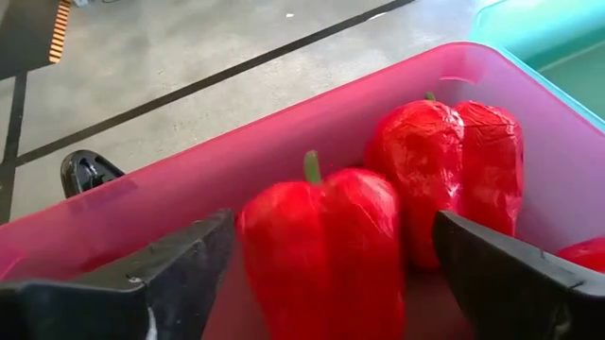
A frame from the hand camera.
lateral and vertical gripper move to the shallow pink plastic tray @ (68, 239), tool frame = left 13 cm, then down 3 cm
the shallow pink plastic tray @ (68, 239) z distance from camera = 15 cm
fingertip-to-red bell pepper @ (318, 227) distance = 1 cm
